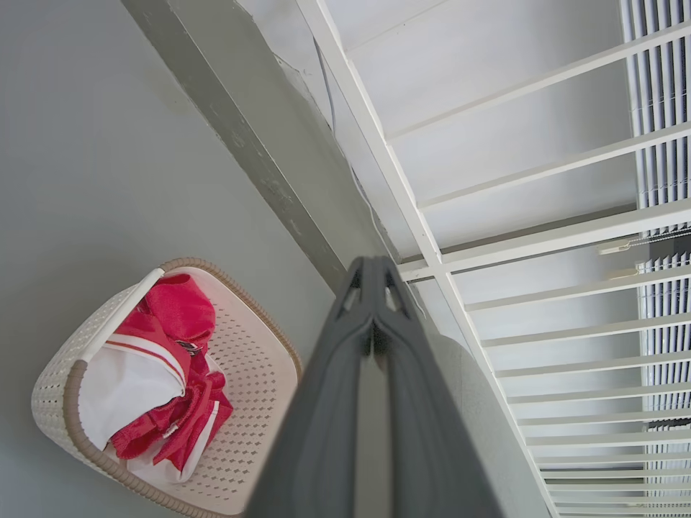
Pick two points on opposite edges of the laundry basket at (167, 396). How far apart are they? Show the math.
Actual size ≈ 22.8 cm
Opposite edges: (120, 482), (232, 280)
Size in pixels = √((232 - 120)² + (482 - 280)²) = 231 px
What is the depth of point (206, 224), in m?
0.61
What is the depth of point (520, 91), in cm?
65.2
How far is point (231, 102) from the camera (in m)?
0.63
